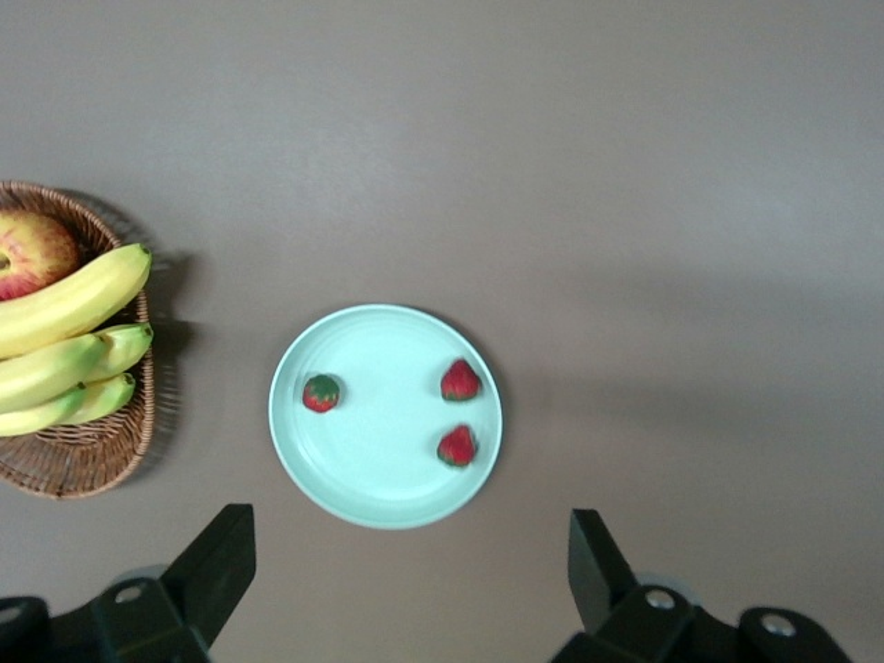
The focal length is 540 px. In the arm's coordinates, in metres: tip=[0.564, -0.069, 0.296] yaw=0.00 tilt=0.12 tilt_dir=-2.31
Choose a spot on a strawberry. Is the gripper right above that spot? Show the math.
Strawberry: at (459, 386)
Spot straight below the gripper: (461, 353)
Error right in the image ≈ -0.002 m
Error up in the image ≈ -0.025 m
Image right, in the arm's axes = (cos(yaw), sin(yaw)) = (cos(0.00), sin(0.00)) = (1.000, 0.000)
Image up, in the arm's axes = (-sin(yaw), cos(yaw)) = (0.000, 1.000)
Move = error right × image right + error up × image up = -0.002 × (1.000, 0.000) + (-0.025) × (0.000, 1.000) = (-0.002, -0.025) m
Target = tip + move = (0.564, -0.069) + (-0.002, -0.025) = (0.562, -0.094) m
Distance to move = √((-0.002)² + (-0.025)²) = 0.025 m
Lined up (within 0.02 m)? 0.025 ≥ 0.02, so no
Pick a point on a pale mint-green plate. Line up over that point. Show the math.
Pale mint-green plate: at (363, 459)
Spot straight below the gripper: (461, 353)
Error right in the image ≈ -0.090 m
Error up in the image ≈ -0.099 m
Image right, in the arm's axes = (cos(yaw), sin(yaw)) = (cos(0.00), sin(0.00)) = (1.000, 0.000)
Image up, in the arm's axes = (-sin(yaw), cos(yaw)) = (0.000, 1.000)
Move = error right × image right + error up × image up = -0.090 × (1.000, 0.000) + (-0.099) × (0.000, 1.000) = (-0.090, -0.099) m
Target = tip + move = (0.564, -0.069) + (-0.090, -0.099) = (0.474, -0.168) m
Distance to move = √((-0.090)² + (-0.099)²) = 0.134 m
Lined up before moving (within 0.02 m)? 0.134 ≥ 0.02, so no
